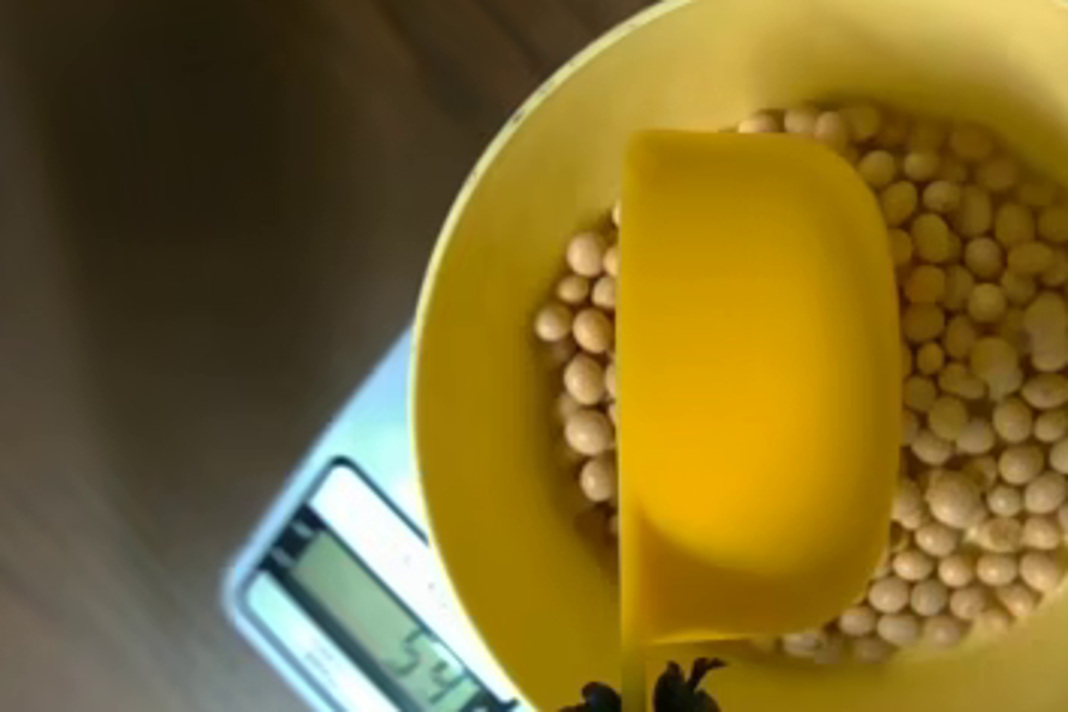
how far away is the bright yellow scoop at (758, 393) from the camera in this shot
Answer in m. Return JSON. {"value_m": 0.100}
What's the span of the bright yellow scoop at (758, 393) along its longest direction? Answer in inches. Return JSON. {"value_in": 2.1}
